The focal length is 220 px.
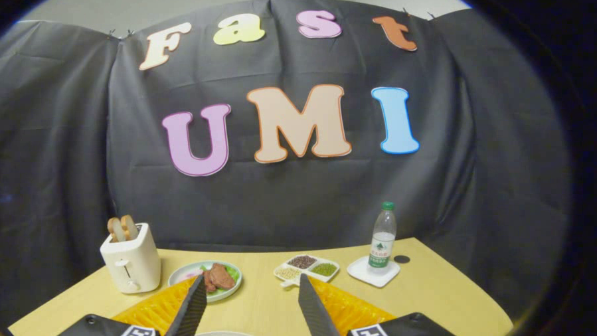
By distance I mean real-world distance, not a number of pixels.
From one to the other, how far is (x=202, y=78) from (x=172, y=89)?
6.34 inches

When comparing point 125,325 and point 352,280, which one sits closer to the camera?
point 125,325

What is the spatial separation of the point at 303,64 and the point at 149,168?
0.89 m

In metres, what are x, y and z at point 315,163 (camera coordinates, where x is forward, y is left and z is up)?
(0.857, -0.069, 0.023)

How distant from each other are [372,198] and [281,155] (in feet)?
1.38

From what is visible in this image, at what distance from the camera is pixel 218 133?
845 mm

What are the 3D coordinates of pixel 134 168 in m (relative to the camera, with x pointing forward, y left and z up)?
(0.841, 0.784, 0.027)

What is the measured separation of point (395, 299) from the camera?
0.41 meters

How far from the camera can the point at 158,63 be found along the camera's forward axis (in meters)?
0.87

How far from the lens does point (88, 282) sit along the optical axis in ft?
1.20

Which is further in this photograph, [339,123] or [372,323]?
[339,123]

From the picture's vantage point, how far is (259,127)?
853 millimetres

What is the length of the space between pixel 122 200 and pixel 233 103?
0.80 m

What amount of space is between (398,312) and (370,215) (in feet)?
1.72

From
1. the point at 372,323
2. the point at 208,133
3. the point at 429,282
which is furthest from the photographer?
the point at 208,133

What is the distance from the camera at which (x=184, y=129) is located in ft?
2.77

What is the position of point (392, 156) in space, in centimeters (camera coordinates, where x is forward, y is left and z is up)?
(86.1, -39.6, 6.7)

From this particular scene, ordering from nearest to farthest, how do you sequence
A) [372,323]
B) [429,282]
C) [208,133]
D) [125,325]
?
[125,325] < [372,323] < [429,282] < [208,133]

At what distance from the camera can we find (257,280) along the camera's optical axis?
550mm

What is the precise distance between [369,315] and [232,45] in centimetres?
114.3

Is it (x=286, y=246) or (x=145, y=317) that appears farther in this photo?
(x=286, y=246)

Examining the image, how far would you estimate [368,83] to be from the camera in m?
0.86

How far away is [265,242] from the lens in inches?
33.52
